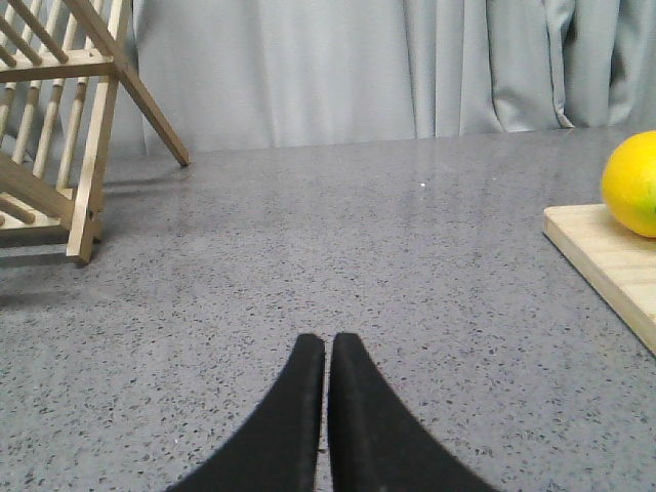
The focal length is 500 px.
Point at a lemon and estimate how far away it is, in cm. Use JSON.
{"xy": [634, 185], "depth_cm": 29.8}
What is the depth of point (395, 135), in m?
0.693
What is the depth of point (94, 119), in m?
0.428
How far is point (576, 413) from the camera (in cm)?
21.6
